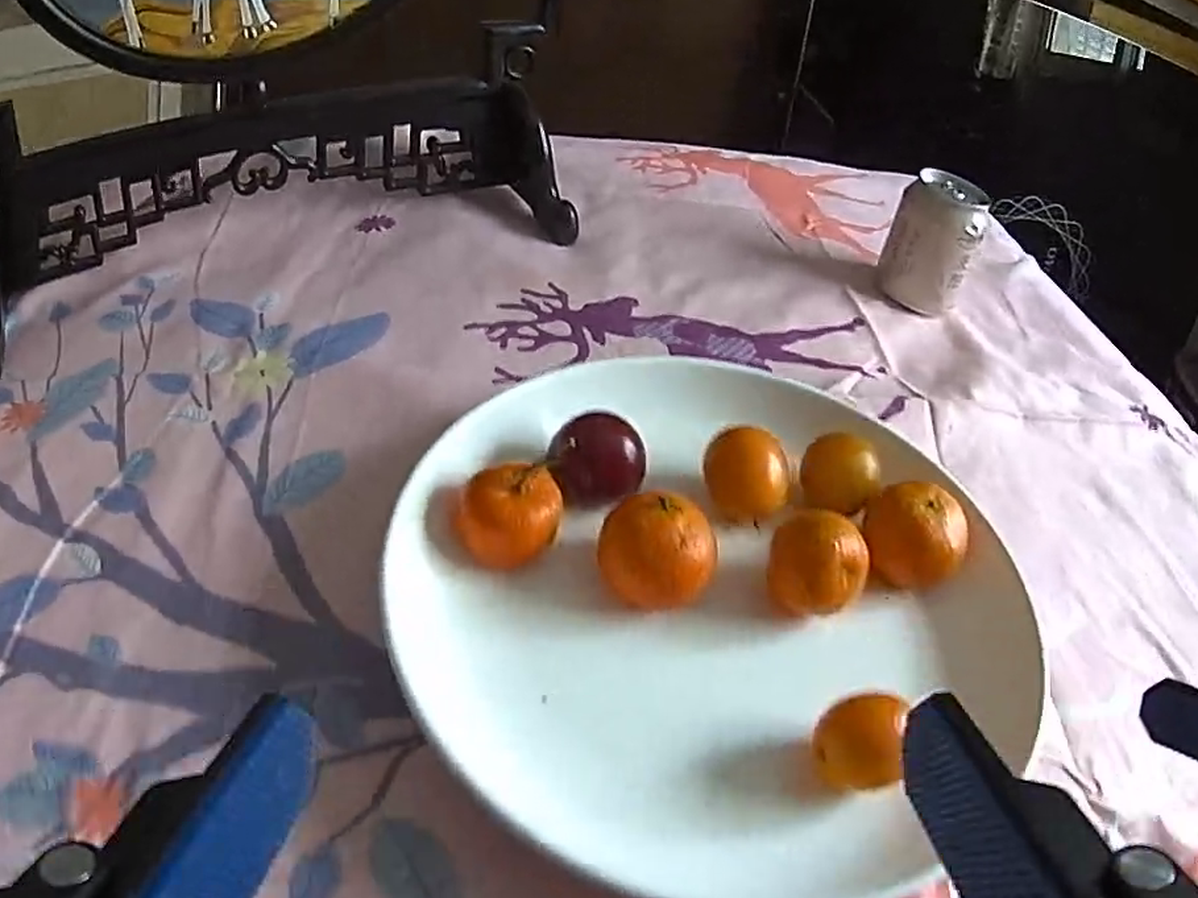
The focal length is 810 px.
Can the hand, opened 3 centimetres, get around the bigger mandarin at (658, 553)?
nope
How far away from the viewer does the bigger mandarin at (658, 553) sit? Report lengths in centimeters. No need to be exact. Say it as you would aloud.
twenty-nine centimetres
